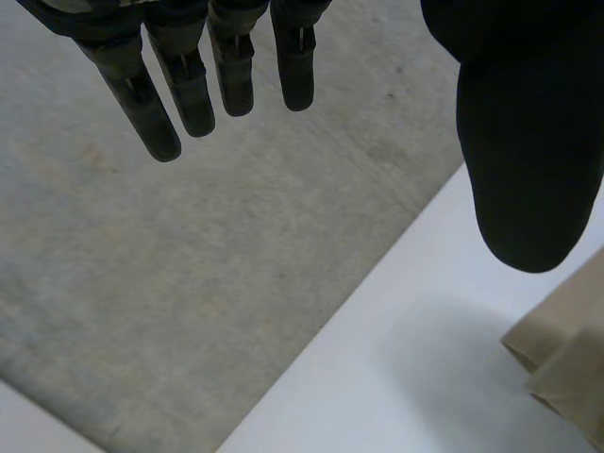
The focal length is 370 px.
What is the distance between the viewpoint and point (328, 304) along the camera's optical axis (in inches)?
22.11

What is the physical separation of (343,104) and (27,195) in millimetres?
457

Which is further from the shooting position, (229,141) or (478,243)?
(229,141)

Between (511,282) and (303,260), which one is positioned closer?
(511,282)

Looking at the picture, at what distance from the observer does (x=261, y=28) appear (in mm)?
518

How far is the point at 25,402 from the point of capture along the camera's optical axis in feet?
1.646

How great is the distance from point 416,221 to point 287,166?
0.209m

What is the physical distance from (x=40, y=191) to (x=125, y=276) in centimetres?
16.3

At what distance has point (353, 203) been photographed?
55.4 cm

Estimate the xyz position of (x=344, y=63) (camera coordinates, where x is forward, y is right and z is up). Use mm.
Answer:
(536, 61, 241)

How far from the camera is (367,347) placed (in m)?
0.429

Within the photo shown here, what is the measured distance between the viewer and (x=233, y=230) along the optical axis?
21.13 inches

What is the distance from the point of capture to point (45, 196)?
0.504 metres

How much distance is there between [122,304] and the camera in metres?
0.527

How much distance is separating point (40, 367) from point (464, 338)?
56.2 centimetres

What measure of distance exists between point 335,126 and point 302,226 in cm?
15.3

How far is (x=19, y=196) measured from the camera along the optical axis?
500mm

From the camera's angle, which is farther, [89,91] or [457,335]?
[89,91]

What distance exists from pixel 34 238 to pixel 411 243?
522 mm

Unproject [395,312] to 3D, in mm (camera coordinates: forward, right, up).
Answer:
(427, 107, -96)

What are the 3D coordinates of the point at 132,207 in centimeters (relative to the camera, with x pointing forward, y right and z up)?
(51.8, -23.9, 3.2)
